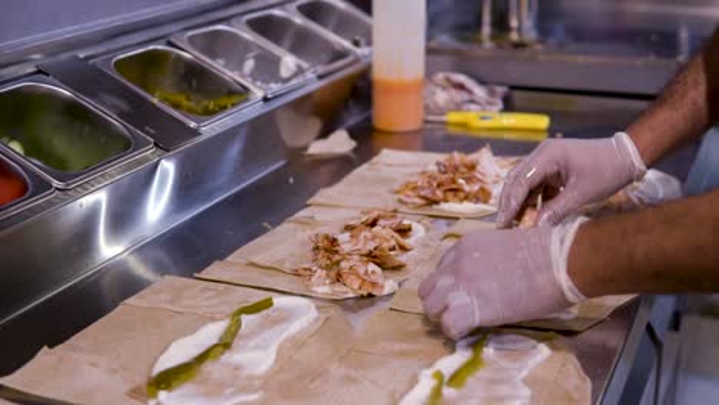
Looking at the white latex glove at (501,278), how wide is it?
Roughly 0.3 ft.
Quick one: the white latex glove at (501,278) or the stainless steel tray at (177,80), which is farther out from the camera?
The stainless steel tray.
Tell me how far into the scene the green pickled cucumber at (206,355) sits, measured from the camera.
Roughly 4.5 ft.
